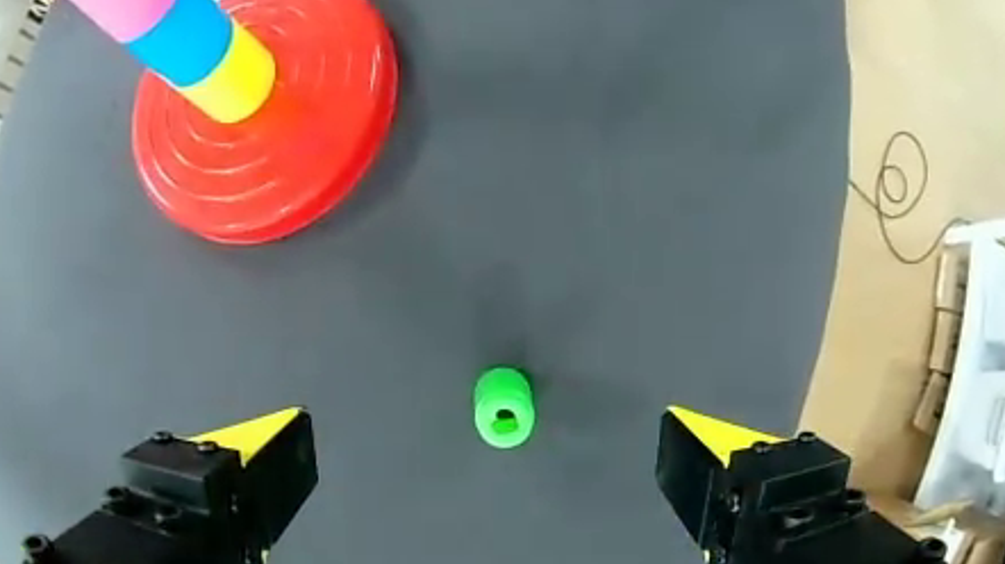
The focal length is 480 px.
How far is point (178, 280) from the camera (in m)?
0.243
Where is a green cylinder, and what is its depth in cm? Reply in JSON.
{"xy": [503, 408], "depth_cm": 19.0}
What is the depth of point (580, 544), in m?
0.231
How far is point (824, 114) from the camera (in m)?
0.251
